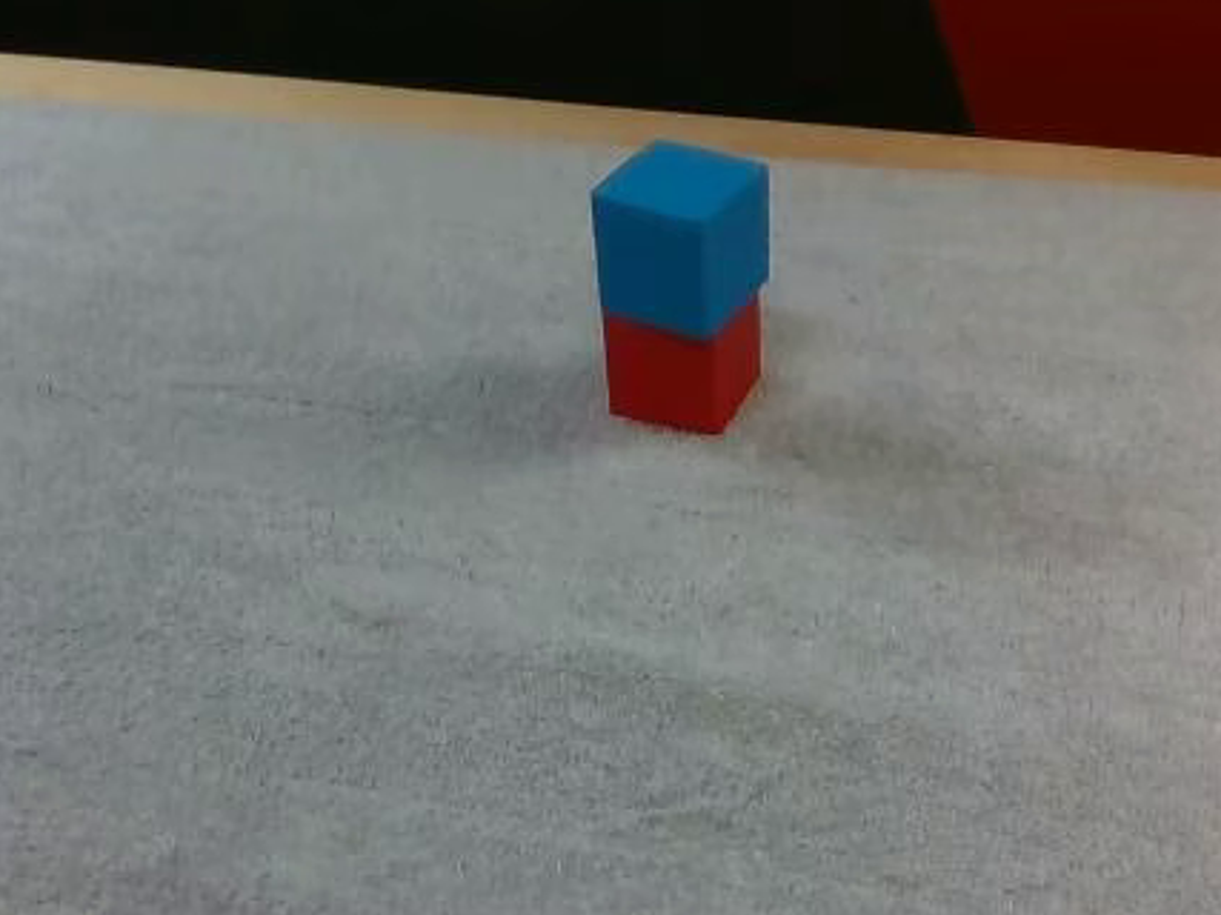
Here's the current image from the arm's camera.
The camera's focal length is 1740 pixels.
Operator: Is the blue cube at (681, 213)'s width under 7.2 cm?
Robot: yes
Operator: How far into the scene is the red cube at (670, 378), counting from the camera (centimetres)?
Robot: roughly 55.4 cm
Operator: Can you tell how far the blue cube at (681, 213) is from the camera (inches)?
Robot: roughly 20.2 in
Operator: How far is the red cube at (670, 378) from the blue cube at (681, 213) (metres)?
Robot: roughly 0.058 m
